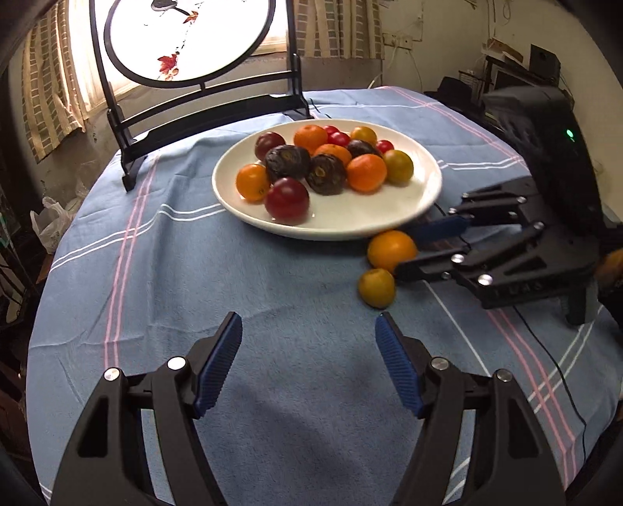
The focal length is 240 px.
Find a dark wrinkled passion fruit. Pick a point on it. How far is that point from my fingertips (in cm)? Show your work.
Where the fingertips would meet: at (307, 318), depth: about 13.1 cm
Dark wrinkled passion fruit: at (325, 178), depth: about 22.6 cm
Ahead = object depth - fingertip depth = 22.6 - 13.1 = 9.5 cm
Right of the fingertips: about 1.8 cm
Down from the fingertips: about -11.1 cm
Total distance = sqrt(ahead^2 + right^2 + down^2) = sqrt(9.5^2 + 1.8^2 + (-11.1)^2) = 14.7 cm
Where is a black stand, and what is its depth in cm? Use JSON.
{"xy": [293, 102], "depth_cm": 39.4}
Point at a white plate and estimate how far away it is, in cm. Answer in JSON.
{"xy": [349, 215], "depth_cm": 22.2}
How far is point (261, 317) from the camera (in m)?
0.164
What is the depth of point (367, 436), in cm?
10.7
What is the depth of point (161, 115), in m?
0.797
